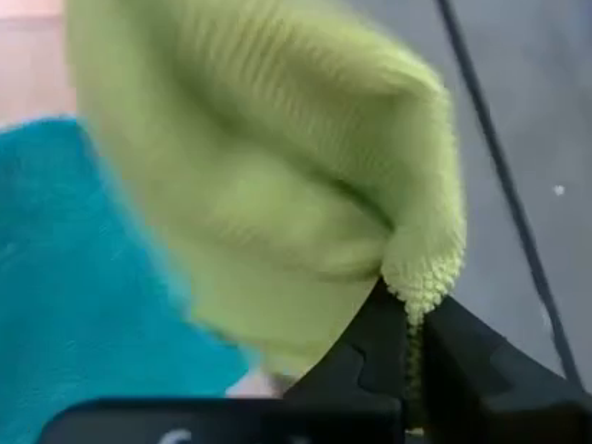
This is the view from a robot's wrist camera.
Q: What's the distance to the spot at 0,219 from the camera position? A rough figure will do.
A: 0.21 m
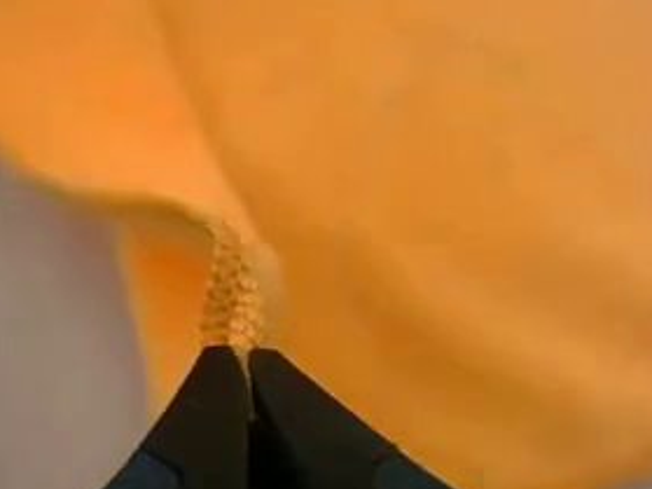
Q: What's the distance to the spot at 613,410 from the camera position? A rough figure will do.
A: 0.19 m
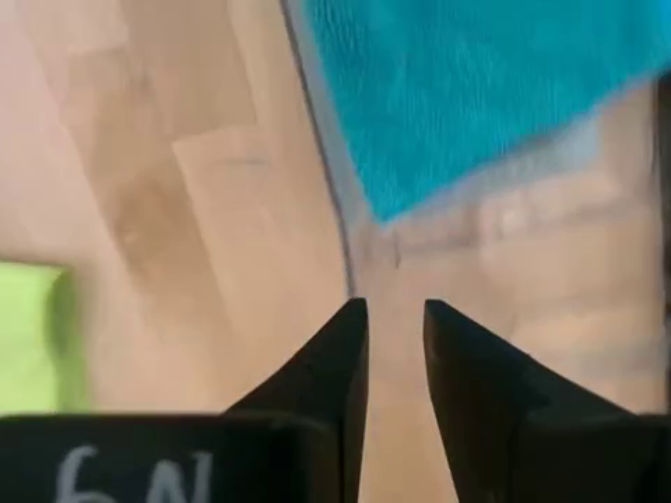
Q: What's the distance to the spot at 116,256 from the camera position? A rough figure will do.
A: 0.25 m
